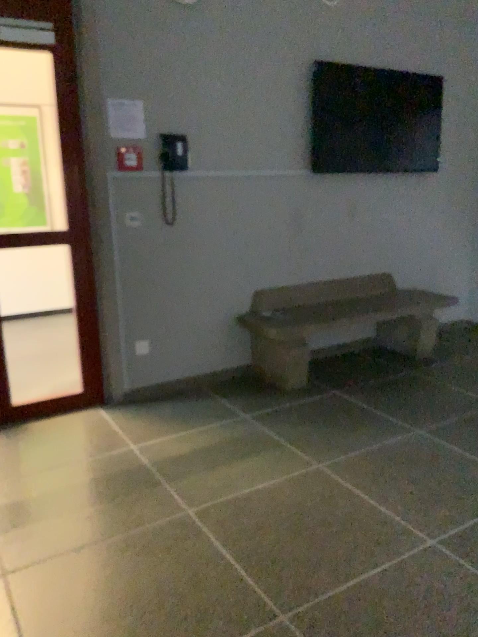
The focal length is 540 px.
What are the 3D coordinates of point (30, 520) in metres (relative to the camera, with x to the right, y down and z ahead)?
(-0.85, 0.85, 2.20)

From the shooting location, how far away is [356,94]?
12.7ft

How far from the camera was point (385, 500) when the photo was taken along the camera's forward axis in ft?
7.51

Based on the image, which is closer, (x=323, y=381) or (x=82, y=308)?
(x=82, y=308)

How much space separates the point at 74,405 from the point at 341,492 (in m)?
1.76

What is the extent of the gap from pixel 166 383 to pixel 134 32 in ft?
7.02

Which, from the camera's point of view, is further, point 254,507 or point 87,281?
point 87,281

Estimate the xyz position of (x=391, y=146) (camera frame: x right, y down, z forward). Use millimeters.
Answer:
(1170, -1261, 4109)

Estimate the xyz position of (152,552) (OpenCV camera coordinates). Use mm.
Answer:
(-320, 895, 1994)

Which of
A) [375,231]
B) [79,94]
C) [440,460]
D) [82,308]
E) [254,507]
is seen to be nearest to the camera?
[254,507]

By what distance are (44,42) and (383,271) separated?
2.93 meters

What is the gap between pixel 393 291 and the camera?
436 cm

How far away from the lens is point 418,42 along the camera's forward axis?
416cm

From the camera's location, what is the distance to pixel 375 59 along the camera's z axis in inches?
156

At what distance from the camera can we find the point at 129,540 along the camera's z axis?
2064mm

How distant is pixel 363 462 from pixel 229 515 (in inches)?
29.9

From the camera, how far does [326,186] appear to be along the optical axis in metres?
3.97

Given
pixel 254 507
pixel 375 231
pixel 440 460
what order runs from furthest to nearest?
1. pixel 375 231
2. pixel 440 460
3. pixel 254 507

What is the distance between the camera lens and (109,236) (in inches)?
127

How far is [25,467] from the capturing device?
2.62m

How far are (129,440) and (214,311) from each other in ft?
3.74

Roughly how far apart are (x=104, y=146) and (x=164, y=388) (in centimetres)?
155
